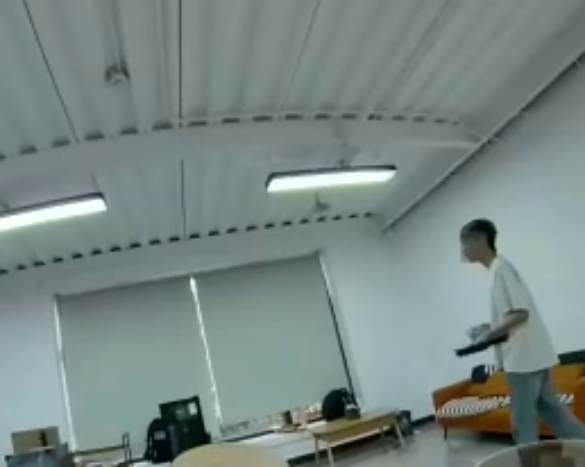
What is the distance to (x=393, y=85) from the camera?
265.4 cm

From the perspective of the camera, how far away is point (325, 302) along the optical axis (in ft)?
15.05

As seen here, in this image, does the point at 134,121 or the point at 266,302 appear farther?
the point at 266,302

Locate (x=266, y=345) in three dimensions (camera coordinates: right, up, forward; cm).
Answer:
(-30.8, -140.3, 412.6)

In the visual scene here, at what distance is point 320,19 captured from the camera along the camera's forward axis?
1973mm

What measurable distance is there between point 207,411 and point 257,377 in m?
0.75

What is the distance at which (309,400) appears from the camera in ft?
13.15

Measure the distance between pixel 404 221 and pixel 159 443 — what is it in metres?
4.21

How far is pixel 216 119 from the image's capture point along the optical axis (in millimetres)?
2485

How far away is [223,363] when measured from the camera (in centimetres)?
387.6

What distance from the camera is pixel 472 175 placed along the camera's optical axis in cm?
365.4

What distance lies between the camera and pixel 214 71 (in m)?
2.10

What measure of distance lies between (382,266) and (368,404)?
1908mm

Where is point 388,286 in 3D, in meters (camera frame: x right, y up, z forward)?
(1.355, -0.708, 4.747)

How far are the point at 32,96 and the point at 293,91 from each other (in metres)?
1.70

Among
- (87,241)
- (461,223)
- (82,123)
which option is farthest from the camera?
(461,223)

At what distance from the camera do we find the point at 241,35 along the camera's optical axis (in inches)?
75.62

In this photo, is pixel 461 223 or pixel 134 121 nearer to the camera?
pixel 134 121

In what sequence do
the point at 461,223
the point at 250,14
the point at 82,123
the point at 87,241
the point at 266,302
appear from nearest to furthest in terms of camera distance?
the point at 250,14
the point at 82,123
the point at 87,241
the point at 461,223
the point at 266,302

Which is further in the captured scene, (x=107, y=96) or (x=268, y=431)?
(x=268, y=431)

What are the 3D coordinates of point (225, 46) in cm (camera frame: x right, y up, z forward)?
(-35.6, 111.5, 195.4)

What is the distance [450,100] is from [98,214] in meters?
3.39

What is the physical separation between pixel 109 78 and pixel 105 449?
352.2 cm
